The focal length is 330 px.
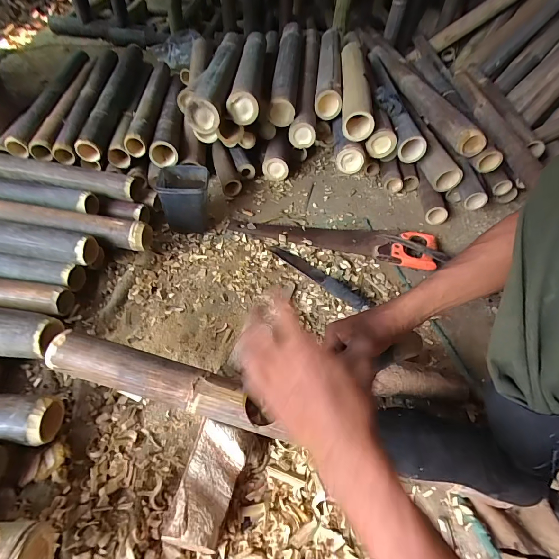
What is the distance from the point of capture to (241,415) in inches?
17.73

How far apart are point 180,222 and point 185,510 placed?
570 millimetres

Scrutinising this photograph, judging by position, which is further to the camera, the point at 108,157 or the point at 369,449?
the point at 108,157

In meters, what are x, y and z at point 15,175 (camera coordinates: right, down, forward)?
(-0.597, -0.236, 0.751)

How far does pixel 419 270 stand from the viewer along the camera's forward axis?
2.507 ft

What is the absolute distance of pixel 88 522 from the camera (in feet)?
1.403

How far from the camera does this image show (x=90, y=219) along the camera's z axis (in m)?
0.651

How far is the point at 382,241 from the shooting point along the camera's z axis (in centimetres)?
80.6

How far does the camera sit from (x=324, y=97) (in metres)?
0.882

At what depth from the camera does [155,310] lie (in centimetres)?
64.8

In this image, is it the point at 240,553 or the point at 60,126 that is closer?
the point at 240,553

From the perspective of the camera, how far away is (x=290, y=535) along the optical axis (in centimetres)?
43.6

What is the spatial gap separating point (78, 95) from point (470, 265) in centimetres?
113.2

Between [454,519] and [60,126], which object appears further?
[60,126]

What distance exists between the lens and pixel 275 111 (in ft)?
2.777

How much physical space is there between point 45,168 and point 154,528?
74.8 centimetres

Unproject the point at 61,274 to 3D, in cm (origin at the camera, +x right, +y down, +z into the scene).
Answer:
(-40.7, -1.0, 62.1)

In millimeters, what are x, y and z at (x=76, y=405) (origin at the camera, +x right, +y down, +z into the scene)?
(-316, 196, 518)

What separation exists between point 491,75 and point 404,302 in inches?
56.24

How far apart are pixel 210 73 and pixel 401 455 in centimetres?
89.8

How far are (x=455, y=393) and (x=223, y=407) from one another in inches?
14.69

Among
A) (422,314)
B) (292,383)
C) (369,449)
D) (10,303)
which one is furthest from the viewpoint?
(10,303)

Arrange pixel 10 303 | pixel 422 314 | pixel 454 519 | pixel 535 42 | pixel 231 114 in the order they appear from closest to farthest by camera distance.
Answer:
pixel 422 314 < pixel 454 519 < pixel 10 303 < pixel 231 114 < pixel 535 42
